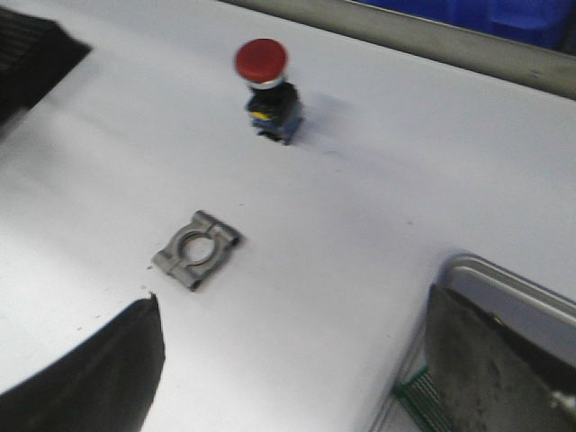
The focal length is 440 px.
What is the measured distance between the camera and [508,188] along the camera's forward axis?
1.037 ft

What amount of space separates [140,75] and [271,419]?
32.6 centimetres

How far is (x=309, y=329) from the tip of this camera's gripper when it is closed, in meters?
0.18

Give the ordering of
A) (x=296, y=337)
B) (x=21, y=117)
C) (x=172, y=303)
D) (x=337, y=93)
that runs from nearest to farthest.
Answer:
(x=296, y=337) < (x=172, y=303) < (x=337, y=93) < (x=21, y=117)

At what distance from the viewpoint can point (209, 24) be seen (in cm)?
44.8

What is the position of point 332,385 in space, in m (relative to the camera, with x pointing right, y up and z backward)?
(0.028, -0.108, -0.268)

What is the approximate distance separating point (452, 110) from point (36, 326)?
349 millimetres

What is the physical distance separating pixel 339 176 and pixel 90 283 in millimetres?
200

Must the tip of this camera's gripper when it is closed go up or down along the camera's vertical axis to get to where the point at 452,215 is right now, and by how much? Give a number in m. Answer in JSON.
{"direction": "up", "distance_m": 0.025}

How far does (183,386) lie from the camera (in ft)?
0.92

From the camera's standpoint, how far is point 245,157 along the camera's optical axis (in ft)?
1.19

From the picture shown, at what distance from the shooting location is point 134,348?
9.7 centimetres

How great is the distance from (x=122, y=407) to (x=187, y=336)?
0.692 ft

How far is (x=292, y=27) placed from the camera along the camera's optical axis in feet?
1.41

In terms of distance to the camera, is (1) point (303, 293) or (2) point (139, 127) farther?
(2) point (139, 127)

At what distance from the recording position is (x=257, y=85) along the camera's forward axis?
1.019 ft

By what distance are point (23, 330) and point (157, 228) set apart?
11.4 centimetres

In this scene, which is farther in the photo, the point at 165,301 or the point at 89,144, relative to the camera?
the point at 89,144

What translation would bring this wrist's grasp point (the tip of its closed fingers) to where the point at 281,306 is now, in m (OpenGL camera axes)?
(-0.006, -0.035, -0.180)

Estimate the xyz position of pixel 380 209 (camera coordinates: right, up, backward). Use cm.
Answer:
(6.9, -0.3, -32.2)

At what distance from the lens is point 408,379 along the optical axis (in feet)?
0.86

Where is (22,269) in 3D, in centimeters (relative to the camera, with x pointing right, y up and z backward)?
(-19.9, -4.8, -33.7)

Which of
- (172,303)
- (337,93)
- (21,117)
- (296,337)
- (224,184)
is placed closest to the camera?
(296,337)

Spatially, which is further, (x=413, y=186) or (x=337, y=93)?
(x=337, y=93)

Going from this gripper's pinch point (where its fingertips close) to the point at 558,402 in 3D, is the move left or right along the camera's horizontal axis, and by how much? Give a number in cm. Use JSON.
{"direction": "right", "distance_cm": 3.7}

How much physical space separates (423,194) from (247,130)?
153 mm

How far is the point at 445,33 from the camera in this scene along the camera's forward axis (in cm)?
35.8
